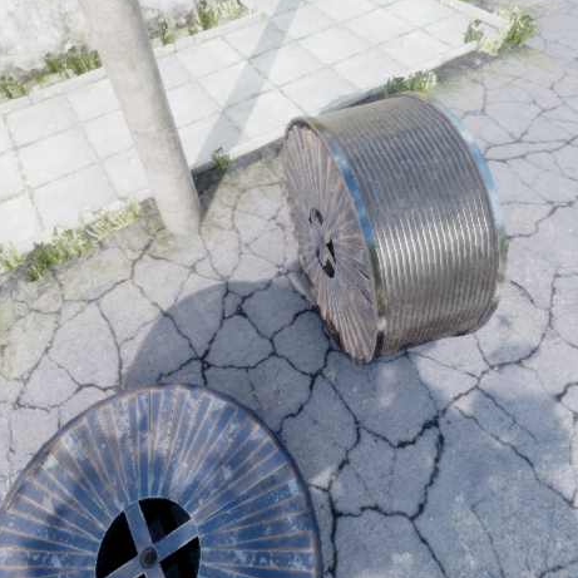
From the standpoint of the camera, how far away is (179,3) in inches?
266

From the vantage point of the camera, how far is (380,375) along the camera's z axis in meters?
3.97

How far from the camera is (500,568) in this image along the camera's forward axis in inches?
130

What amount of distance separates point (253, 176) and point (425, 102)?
283cm

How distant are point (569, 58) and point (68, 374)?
844 cm

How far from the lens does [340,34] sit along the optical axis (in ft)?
22.7

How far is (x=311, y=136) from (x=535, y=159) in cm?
397

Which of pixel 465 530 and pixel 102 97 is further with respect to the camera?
pixel 102 97

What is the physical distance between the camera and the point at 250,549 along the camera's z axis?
101 inches

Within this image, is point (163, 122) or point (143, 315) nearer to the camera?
point (163, 122)

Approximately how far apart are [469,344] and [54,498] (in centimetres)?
368

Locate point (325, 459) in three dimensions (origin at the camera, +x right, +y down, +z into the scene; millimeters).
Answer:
(290, 1427, 3620)

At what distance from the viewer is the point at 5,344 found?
4.08 m

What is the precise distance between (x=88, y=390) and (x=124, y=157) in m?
3.29

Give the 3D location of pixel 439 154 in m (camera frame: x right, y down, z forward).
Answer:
(0.94, -0.86, 2.54)

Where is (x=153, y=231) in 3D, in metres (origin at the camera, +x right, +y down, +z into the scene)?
(-1.68, -0.73, 4.79)

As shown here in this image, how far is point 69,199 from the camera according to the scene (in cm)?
504

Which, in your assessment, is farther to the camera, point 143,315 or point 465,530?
point 143,315

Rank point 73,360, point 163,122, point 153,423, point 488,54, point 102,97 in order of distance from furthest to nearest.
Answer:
point 488,54 > point 102,97 > point 73,360 > point 163,122 > point 153,423

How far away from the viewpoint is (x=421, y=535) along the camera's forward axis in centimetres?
338

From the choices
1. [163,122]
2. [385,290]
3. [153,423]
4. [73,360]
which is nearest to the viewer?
[385,290]

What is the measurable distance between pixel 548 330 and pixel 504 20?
574 cm

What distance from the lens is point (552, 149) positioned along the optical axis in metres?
5.42
